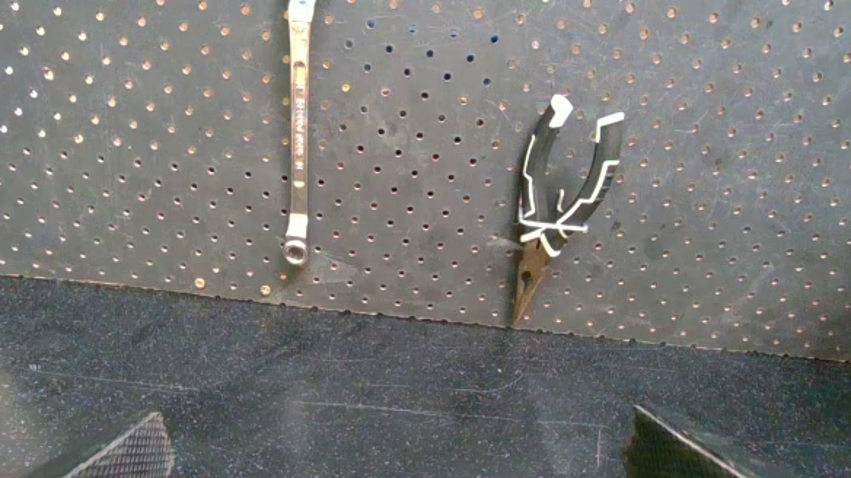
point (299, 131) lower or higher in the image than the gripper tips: higher
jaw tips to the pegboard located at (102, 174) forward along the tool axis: 24.7 cm
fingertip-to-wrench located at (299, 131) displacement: left 7.2 cm / up 1.3 cm / forward 24.3 cm
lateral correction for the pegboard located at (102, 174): left
